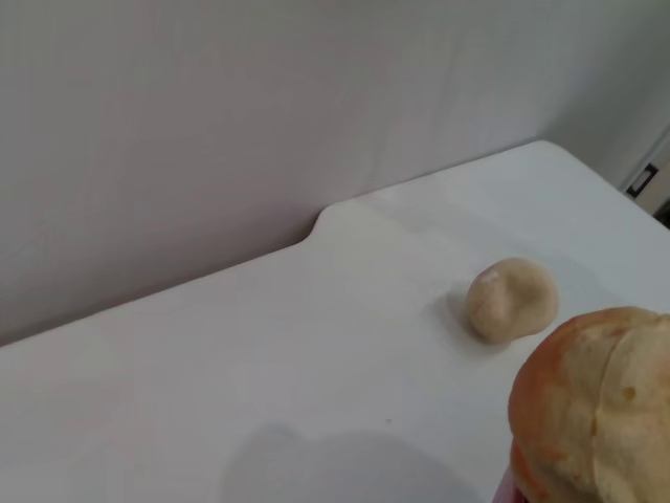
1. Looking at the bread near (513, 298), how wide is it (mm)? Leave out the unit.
60
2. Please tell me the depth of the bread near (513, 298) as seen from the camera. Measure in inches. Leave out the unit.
17.0
